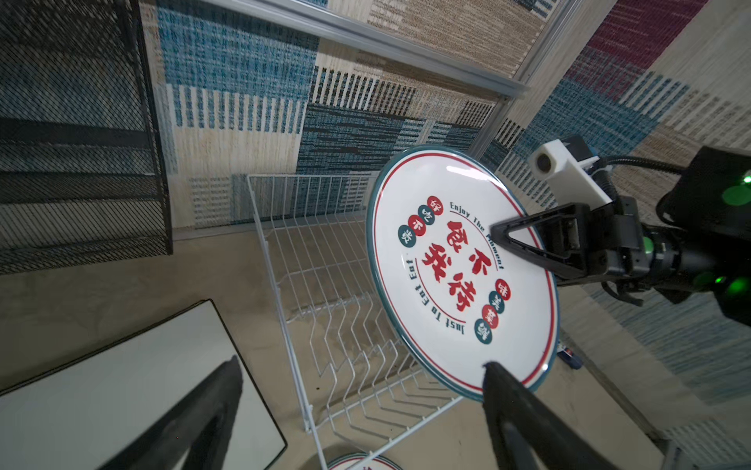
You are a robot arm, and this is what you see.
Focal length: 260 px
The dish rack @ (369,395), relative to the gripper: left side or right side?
Right.
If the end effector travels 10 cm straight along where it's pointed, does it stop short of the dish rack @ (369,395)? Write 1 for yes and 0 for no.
1
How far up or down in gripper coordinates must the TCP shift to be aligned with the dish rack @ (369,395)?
32.0 cm down.
